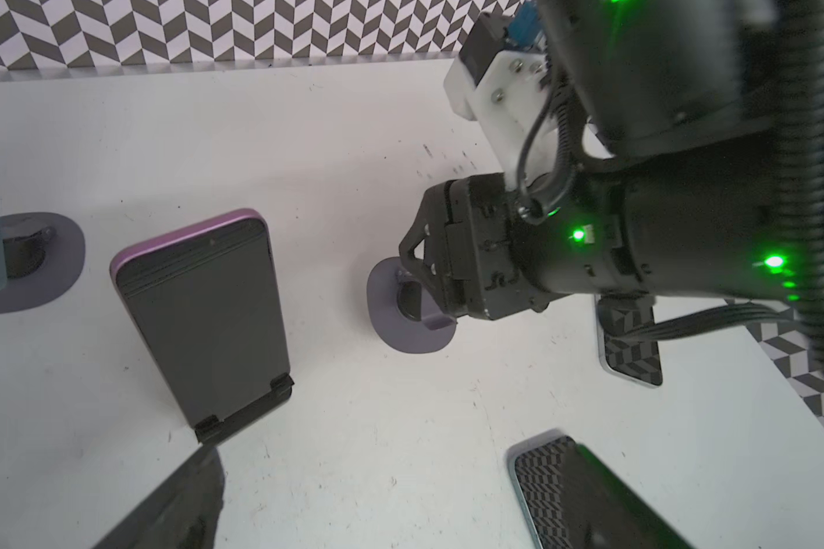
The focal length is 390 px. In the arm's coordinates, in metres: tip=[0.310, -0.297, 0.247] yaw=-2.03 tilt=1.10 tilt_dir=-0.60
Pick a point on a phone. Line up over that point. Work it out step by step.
Phone: at (196, 278)
Going straight down, the gripper lands at: (296, 516)
Offset right in the picture ≈ -0.072 m
Offset up in the picture ≈ 0.087 m
Picture right, in the arm's axes = (cos(yaw), sin(yaw)) = (cos(-2.03), sin(-2.03)) = (-0.443, -0.896)
Picture up, in the arm's axes = (-sin(yaw), cos(yaw)) = (0.896, -0.443)
Move = offset right × picture right + offset up × picture up = -0.072 × (-0.443, -0.896) + 0.087 × (0.896, -0.443) = (0.110, 0.026) m
Goal = tip + move = (0.310, -0.297) + (0.110, 0.026) = (0.420, -0.271) m
Length of the move = √(0.110² + 0.026²) = 0.113 m
Lined up before the move (within 0.02 m)? 0.113 ≥ 0.02, so no
